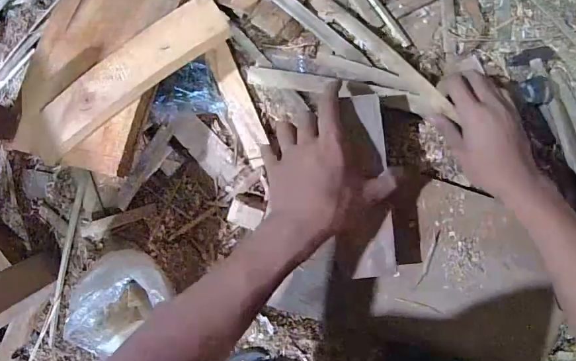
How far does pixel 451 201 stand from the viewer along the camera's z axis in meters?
0.428

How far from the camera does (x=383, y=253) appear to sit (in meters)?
0.407

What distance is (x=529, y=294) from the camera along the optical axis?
421 millimetres

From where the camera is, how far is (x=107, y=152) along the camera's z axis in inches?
16.18

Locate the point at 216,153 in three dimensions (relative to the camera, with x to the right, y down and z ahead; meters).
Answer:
(-0.085, -0.033, 0.484)

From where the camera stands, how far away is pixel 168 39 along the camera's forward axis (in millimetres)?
397

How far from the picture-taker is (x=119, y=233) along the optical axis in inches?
19.56

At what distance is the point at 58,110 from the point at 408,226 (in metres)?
0.413

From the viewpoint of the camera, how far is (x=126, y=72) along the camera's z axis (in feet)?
1.295

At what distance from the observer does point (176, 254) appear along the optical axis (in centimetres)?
49.7

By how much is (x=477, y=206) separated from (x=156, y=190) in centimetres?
38.5

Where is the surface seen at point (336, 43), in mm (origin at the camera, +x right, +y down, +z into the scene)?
(54, -164, 461)

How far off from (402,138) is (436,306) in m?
0.202

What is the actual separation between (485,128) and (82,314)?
0.502m

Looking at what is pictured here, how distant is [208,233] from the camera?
49.2 centimetres

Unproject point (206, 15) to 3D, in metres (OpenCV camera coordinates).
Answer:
(-0.088, -0.174, 0.398)
